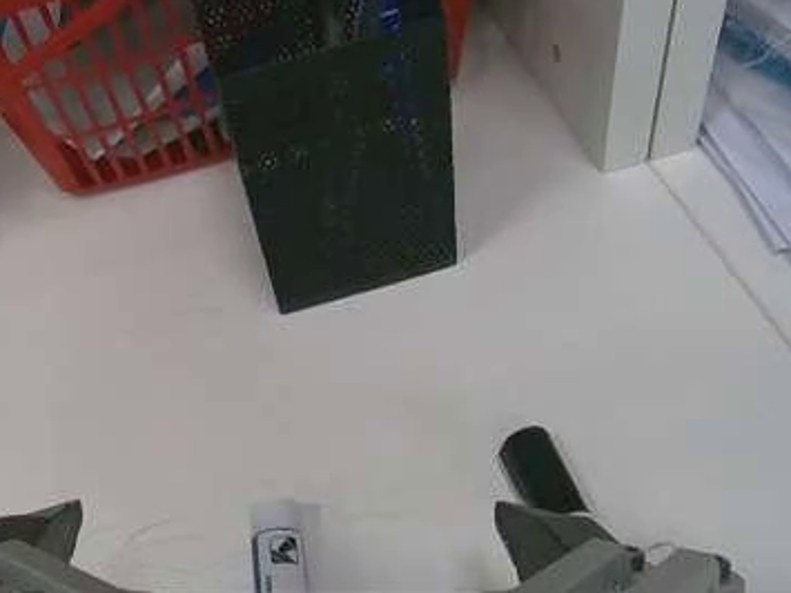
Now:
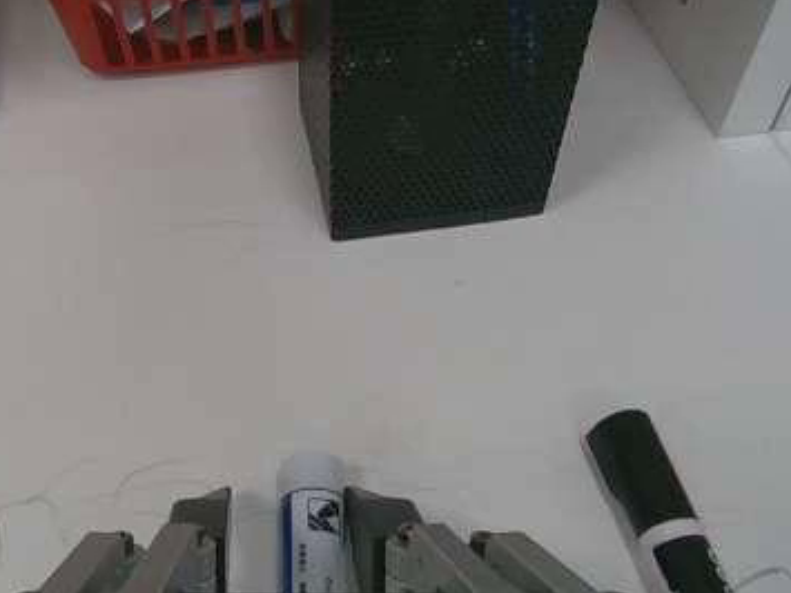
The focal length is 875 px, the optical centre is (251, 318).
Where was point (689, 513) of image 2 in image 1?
[584, 510]
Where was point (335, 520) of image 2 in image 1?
[294, 553]
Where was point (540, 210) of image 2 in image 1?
[453, 262]
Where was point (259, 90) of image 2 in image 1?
[209, 187]
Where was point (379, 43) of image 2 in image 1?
[279, 159]
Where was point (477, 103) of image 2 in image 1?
[373, 189]
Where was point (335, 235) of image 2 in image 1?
[282, 309]
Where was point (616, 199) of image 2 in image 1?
[519, 241]
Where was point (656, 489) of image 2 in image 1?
[555, 493]
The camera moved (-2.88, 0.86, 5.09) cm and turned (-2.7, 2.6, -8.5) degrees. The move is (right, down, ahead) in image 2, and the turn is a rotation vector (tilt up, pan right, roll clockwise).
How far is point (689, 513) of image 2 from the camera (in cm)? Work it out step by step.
Same point in image 1: (584, 510)
Lens distortion: small
Corrected for the turn = (584, 510) rotated by (2.7, -2.6, 8.5) degrees = (508, 508)
Shift in x = 508 - 689 = -181 px
Pixels from centre = 508 - 251 = 257 px
Depth = (focal length * move right - pixels from centre * move ahead) / shift = (875 * (-2.88) - 257 * 5.09) / (-181) = (-2520 - 1308.13) / (-181) = -3828.13 / (-181) = 21.1 cm
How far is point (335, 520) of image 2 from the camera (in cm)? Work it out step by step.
Same point in image 1: (294, 553)
Lens distortion: small
Corrected for the turn = (294, 553) rotated by (2.7, -2.6, 8.5) degrees = (222, 510)
Shift in x = 222 - 335 = -113 px
Pixels from centre = 222 - 251 = -29 px
Depth = (focal length * move right - pixels from centre * move ahead) / shift = (875 * (-2.88) - (-29) * 5.09) / (-113) = (-2520 - (-147.61)) / (-113) = -2372.39 / (-113) = 21.0 cm
